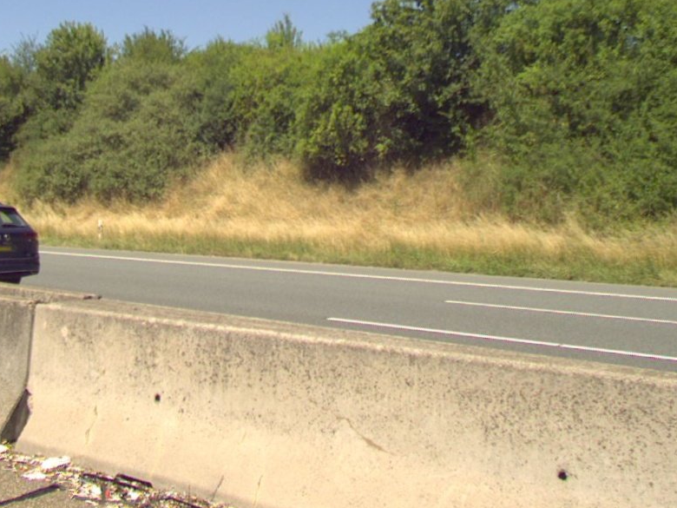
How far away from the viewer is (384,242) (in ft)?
89.0

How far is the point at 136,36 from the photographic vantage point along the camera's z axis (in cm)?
4077

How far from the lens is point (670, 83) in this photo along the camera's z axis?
24823 mm

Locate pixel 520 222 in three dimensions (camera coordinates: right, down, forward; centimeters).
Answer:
(495, -91, 2534)

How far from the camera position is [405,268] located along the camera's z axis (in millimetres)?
22654

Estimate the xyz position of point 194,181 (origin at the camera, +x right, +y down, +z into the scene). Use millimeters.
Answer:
(-5737, -2767, 34038)

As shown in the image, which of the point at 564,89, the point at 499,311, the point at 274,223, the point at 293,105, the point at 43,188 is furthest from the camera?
the point at 43,188

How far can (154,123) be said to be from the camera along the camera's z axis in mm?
36009

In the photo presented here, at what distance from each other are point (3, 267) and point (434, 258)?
1332 cm

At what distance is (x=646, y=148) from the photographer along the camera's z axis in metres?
23.9

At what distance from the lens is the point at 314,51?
32716 mm

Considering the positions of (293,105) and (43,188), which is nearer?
(293,105)

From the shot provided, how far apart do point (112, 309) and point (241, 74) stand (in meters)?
24.2

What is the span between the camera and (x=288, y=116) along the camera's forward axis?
3358 cm

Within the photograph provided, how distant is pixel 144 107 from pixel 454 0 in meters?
14.9

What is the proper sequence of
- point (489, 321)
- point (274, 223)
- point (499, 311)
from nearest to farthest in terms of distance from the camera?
point (489, 321) < point (499, 311) < point (274, 223)

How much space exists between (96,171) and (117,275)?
2675cm

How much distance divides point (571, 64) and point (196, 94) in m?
16.8

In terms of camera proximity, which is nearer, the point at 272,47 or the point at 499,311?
the point at 499,311

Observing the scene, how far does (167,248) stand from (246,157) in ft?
76.1

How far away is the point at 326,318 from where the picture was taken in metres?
11.7

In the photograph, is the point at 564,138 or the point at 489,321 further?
the point at 564,138

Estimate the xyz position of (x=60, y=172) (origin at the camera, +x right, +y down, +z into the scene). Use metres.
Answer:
(-12.17, -3.41, 36.54)
